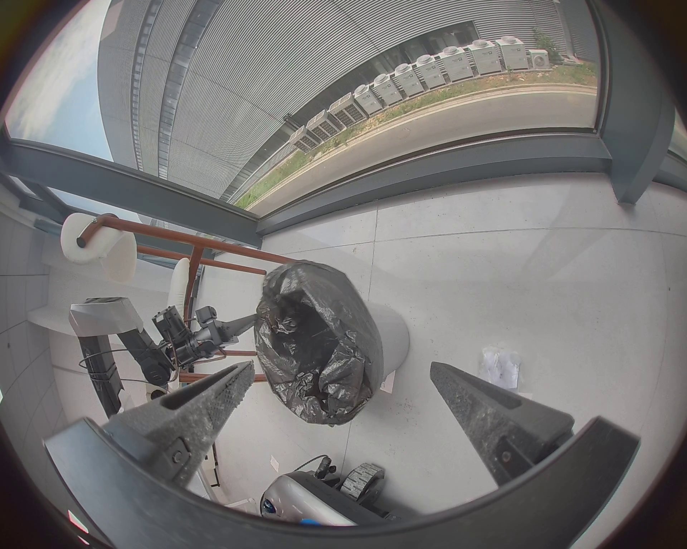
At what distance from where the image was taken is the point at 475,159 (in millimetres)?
301

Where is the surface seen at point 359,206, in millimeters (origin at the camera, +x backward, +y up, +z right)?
(-552, 213, 49)

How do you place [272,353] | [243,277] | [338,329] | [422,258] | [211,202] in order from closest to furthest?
[338,329]
[272,353]
[422,258]
[211,202]
[243,277]

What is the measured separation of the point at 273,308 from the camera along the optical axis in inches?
11.97

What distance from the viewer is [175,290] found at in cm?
34.1

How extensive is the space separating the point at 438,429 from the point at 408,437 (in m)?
0.07

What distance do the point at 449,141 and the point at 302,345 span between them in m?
0.53

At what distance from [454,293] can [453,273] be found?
0.04 metres

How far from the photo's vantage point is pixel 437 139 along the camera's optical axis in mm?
333

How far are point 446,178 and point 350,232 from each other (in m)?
0.30

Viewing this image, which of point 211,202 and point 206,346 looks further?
point 211,202

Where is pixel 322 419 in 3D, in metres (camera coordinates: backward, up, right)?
(-0.203, -0.186, -0.026)

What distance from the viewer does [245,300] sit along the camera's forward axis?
940mm

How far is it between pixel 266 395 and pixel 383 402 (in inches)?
21.97

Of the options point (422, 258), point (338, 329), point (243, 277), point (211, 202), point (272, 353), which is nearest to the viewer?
point (338, 329)

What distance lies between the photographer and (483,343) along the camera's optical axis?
0.905ft

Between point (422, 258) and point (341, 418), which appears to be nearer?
point (341, 418)

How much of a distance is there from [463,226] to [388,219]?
0.19m

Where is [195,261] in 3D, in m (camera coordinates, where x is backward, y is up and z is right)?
(-0.423, 0.039, -0.399)

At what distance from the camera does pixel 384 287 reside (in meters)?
0.44

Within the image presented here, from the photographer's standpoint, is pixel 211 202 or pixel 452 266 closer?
pixel 452 266

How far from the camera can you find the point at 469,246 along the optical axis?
32.4cm

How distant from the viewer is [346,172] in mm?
519
